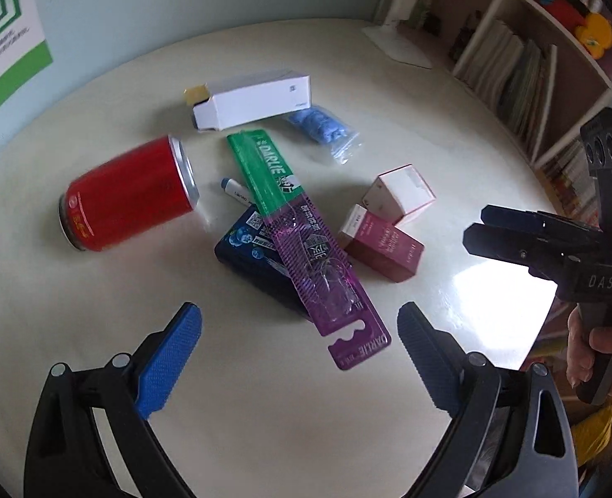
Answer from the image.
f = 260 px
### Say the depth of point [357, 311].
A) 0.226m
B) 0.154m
B) 0.154m

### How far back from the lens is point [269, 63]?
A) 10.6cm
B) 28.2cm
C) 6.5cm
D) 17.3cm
B) 28.2cm

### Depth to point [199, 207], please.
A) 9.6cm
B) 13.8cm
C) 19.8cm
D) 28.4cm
C) 19.8cm

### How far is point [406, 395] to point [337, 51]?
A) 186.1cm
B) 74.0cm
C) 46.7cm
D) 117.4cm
C) 46.7cm

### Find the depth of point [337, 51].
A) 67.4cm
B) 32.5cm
B) 32.5cm

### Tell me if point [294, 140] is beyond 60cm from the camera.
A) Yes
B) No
B) No

